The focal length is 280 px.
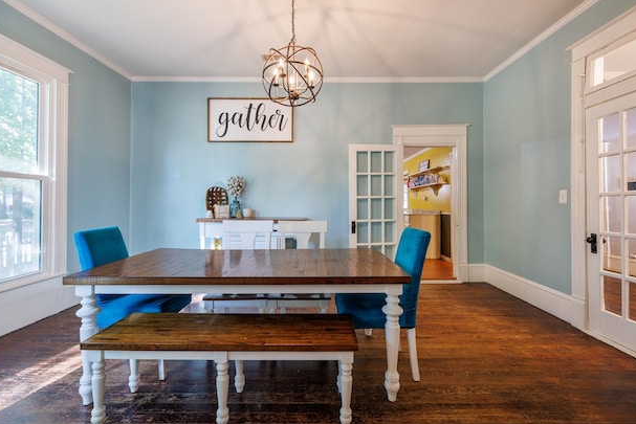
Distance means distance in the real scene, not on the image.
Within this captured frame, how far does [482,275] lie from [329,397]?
318cm

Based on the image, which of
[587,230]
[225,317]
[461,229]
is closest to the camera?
[225,317]

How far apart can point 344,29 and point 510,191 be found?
105 inches

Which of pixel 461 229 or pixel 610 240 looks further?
pixel 461 229

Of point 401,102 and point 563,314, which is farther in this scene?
point 401,102

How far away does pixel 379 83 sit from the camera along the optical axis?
388 cm

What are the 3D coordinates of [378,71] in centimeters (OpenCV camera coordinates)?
(79, -183, 367)

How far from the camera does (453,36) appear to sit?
2903 millimetres

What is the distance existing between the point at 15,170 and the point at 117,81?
1.73m

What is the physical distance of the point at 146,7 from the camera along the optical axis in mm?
2539

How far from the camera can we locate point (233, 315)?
1.65 meters

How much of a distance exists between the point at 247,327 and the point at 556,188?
311cm

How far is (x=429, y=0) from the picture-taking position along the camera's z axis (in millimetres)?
2388

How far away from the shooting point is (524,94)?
10.3ft

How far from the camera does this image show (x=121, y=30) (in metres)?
2.89

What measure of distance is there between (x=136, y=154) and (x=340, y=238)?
3.03 metres

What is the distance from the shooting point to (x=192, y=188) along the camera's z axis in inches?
155

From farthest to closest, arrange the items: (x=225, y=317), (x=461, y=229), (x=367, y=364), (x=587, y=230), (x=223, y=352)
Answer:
(x=461, y=229) → (x=587, y=230) → (x=367, y=364) → (x=225, y=317) → (x=223, y=352)

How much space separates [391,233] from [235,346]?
3018 mm

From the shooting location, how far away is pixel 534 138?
3002 millimetres

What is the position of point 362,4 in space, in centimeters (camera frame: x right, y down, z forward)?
(38, -179, 244)

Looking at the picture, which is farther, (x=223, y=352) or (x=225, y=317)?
(x=225, y=317)

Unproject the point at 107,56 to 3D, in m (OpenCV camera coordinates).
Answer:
(-2.49, -1.84, 3.39)
